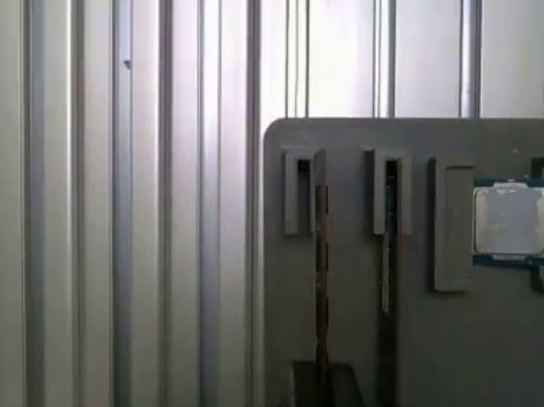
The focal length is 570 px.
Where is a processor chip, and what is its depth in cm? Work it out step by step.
Location: (514, 210)
Opposite edges: (514, 180), (514, 265)
Apparent span = 265 - 180 = 85 px
Actual span: about 3.7 cm
Depth = focal length * actual span / apparent span = 570 * 3.7 / 85 = 24.8 cm
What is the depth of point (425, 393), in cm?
25.2
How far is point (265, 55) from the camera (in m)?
0.26
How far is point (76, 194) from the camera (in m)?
0.26
